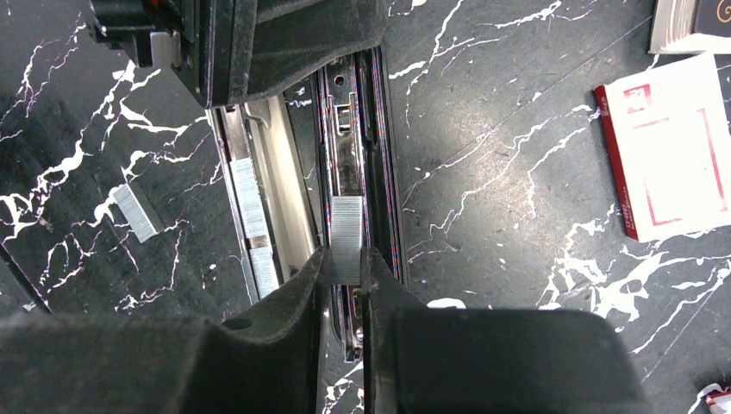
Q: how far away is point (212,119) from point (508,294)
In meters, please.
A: 0.161 meters
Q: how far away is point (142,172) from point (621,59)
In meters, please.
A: 0.243 meters
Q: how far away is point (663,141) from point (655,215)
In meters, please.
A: 0.030 meters
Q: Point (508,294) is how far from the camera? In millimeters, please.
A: 180 millimeters
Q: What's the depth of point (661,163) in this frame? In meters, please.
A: 0.150 meters
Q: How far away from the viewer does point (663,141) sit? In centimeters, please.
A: 14.9 centimeters
